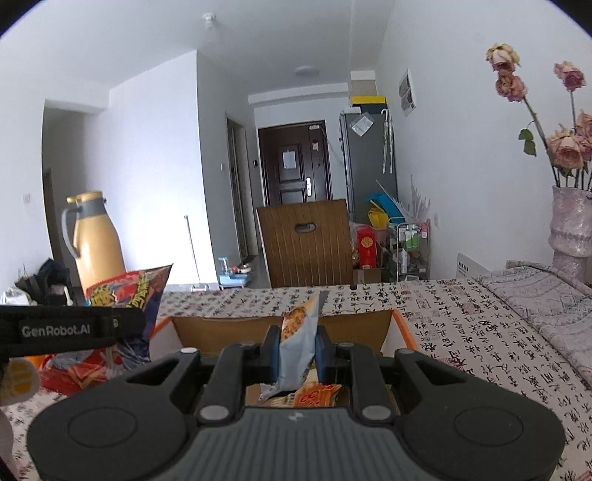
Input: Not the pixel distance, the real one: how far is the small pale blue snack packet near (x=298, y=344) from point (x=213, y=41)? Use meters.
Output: 3.175 meters
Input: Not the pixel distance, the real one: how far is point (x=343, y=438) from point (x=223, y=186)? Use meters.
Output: 3.317 meters
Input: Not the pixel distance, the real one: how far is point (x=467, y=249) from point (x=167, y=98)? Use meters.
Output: 3.066 meters
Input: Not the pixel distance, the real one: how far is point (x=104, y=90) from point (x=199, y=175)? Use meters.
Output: 1.947 meters
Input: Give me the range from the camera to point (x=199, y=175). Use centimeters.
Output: 254.5 centimeters
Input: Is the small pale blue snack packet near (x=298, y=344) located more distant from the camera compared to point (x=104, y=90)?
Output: nope
